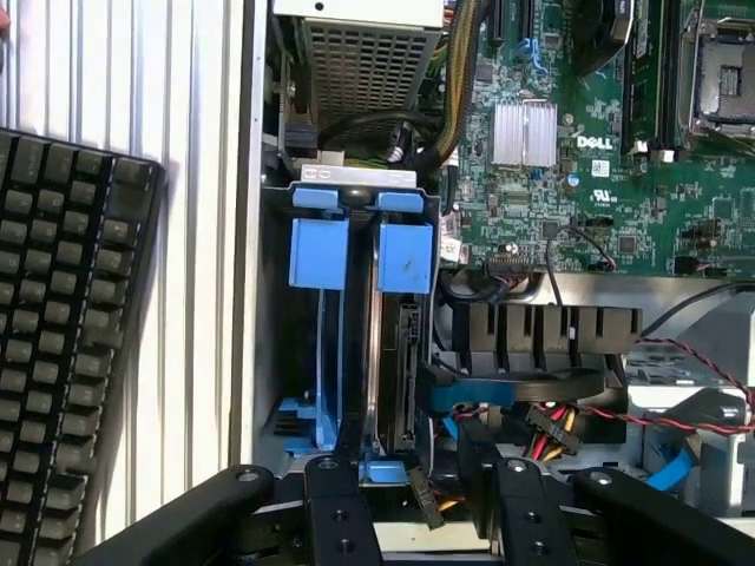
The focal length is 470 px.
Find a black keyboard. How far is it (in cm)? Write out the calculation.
Position in the image: (77, 205)
Edges: (82, 147), (82, 507)
Apparent span = 507 - 147 = 360 px
Real span ~ 23.7 cm
Depth = focal length * real span / apparent span = 470 * 23.7 / 360 = 30.9 cm
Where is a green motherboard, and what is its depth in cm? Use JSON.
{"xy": [677, 217], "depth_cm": 33.6}
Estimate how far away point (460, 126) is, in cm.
24.6
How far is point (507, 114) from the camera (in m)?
0.32
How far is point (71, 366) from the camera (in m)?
0.30
